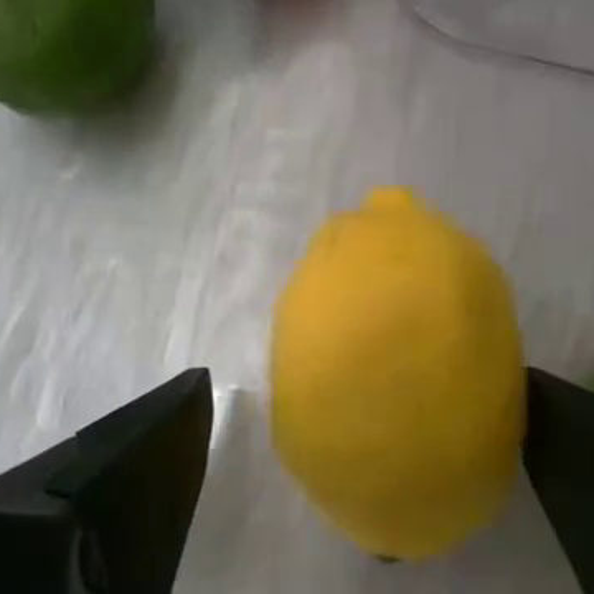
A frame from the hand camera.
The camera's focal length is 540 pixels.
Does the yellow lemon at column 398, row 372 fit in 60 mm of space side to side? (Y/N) Y.
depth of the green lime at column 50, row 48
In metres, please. It's 0.122 m away.
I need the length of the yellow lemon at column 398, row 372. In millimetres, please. That's around 69 mm.
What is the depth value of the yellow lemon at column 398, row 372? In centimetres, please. Around 8.3 cm.
